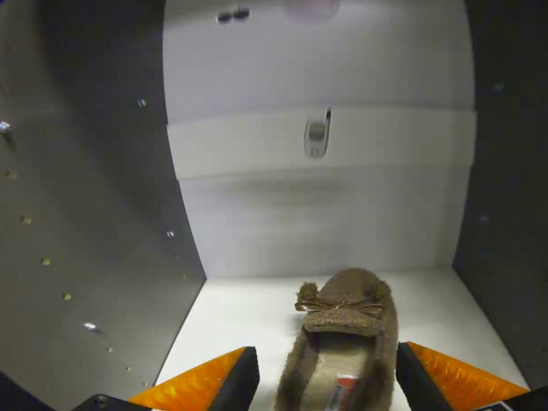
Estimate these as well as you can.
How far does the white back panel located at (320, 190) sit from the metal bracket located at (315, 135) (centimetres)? 6.6 cm
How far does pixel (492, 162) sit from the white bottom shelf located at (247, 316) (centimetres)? 31.2 cm
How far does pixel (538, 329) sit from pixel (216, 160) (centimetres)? 35.2 cm
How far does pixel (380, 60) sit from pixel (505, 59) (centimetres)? 12.4 cm
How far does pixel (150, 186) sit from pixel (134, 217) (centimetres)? 4.3 cm
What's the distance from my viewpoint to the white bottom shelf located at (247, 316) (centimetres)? 29.1 cm
